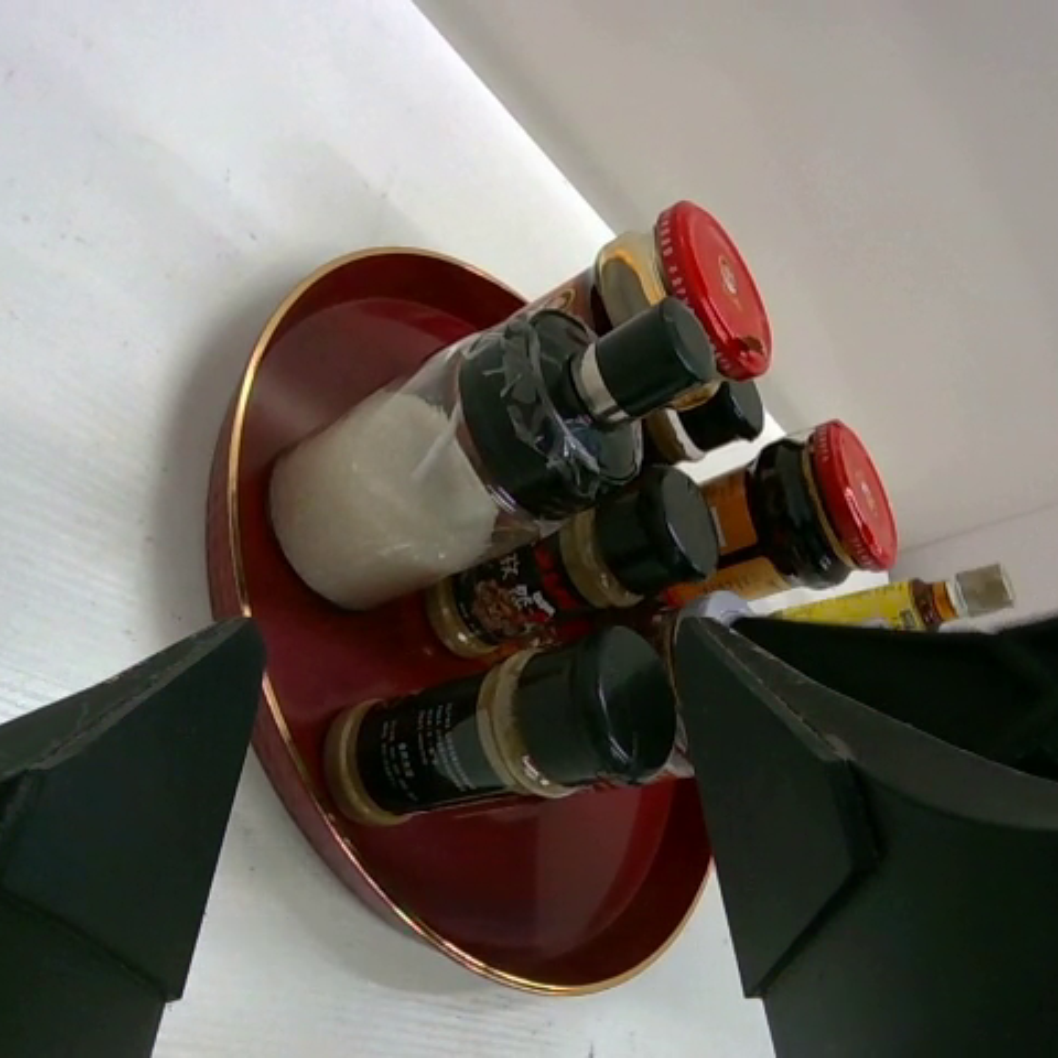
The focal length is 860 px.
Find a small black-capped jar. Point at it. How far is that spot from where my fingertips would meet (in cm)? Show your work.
Where the fingertips would meet: pixel (465, 637), depth ≈ 14.9 cm
Small black-capped jar: pixel (560, 721), depth ≈ 21.1 cm
Forward = object depth - fingertip depth = 21.1 - 14.9 = 6.2 cm
Right of the fingertips ≈ 2.1 cm
Down from the fingertips ≈ 2.8 cm
Total distance = sqrt(forward^2 + right^2 + down^2) = sqrt(6.2^2 + 2.1^2 + 2.8^2) = 7.1 cm
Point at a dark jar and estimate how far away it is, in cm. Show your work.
Position in the image: (805, 516)
Edges: (750, 463), (789, 587)
Span in the image = sqrt((789 - 750)^2 + (587 - 463)^2) = 130 px
Physical span ≈ 5.4 cm
Distance = focal length * physical span / span in the image = 860 * 5.4 / 130 = 35.7 cm
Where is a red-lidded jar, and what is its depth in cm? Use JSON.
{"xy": [688, 258], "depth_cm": 27.4}
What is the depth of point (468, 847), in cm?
30.3
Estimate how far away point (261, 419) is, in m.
0.29
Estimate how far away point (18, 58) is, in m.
0.27
